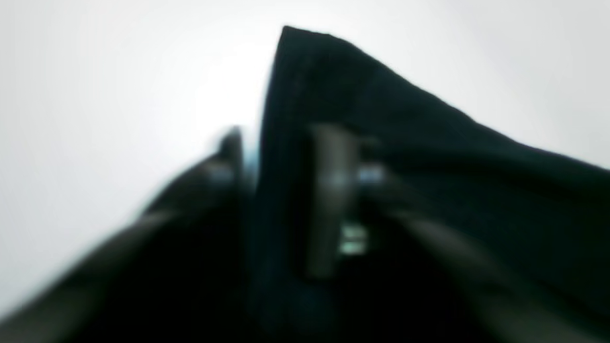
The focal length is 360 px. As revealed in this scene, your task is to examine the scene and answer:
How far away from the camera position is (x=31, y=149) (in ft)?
0.384

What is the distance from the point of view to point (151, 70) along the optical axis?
0.128 metres

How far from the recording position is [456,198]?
0.445 feet

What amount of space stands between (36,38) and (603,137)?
220 mm

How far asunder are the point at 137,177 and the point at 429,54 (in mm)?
119

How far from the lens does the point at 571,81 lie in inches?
5.99

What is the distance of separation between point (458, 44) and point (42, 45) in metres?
0.158

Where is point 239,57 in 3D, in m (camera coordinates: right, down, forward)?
(-0.025, -0.043, 0.133)

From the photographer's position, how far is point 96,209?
117 mm

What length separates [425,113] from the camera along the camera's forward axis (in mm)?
134

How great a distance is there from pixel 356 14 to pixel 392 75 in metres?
0.029

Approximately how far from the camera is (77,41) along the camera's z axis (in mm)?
125

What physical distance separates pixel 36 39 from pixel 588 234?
21.6 centimetres

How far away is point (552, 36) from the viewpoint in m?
0.155

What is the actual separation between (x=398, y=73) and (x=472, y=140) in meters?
0.036

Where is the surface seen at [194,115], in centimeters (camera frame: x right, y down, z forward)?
(-4.0, -2.0, 12.7)

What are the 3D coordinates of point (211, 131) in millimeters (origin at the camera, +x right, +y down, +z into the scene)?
(-34, -14, 127)

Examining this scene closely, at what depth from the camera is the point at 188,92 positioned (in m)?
0.129
